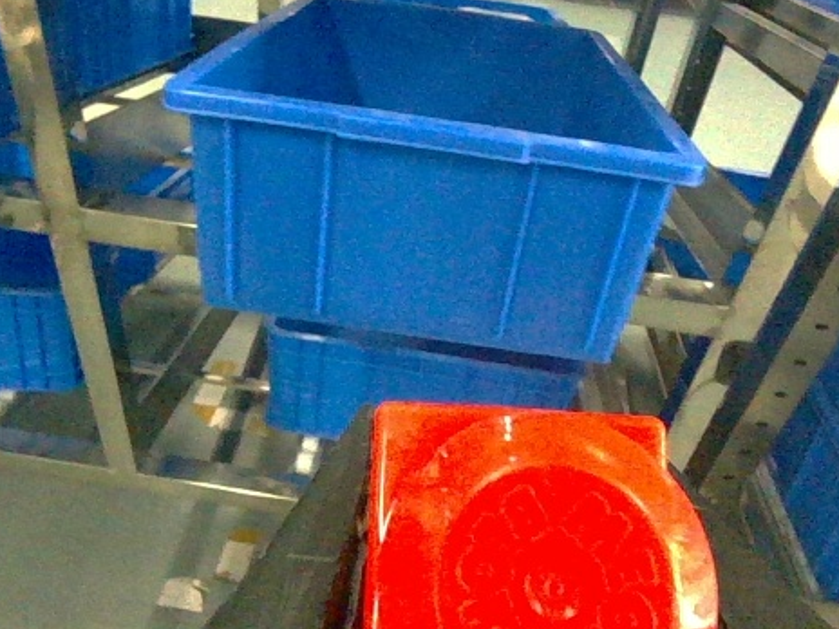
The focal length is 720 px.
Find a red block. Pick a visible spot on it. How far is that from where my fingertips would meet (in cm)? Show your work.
Where the fingertips would meet: at (489, 429), depth ≈ 10.1 cm
Red block: at (539, 550), depth ≈ 6.4 cm
Forward = object depth - fingertip depth = 6.4 - 10.1 = -3.7 cm
Right of the fingertips ≈ 0.1 cm
Down from the fingertips ≈ 0.3 cm
Distance = √(forward² + right² + down²) = √((-3.7)² + 0.1² + 0.3²) = 3.7 cm
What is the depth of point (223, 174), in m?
0.496
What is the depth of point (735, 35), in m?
1.116
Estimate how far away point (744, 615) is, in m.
0.062
